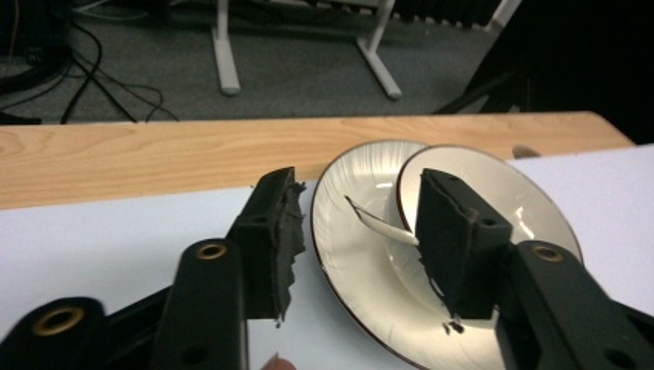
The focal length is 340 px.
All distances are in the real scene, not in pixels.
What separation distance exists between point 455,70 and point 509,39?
2.009 feet

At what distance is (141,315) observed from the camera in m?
0.064

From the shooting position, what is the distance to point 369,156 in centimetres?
26.6

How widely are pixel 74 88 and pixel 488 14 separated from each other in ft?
8.245

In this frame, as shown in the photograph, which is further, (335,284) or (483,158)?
(483,158)

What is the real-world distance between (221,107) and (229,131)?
38.73 inches

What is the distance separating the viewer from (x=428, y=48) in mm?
2005

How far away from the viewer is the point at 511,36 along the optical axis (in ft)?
4.213

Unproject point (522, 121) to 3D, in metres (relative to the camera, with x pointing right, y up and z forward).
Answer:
(0.276, 0.091, 0.472)

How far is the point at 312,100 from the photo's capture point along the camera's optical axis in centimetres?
137.6

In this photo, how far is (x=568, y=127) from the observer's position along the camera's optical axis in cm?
49.5

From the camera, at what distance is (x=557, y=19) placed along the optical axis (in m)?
1.143

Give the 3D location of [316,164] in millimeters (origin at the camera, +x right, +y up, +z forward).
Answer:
(-9, 20, 312)

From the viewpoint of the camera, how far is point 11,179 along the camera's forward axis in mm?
228

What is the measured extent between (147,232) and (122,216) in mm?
19

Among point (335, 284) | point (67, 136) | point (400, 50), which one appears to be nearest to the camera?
point (335, 284)

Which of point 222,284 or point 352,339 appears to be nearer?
point 222,284
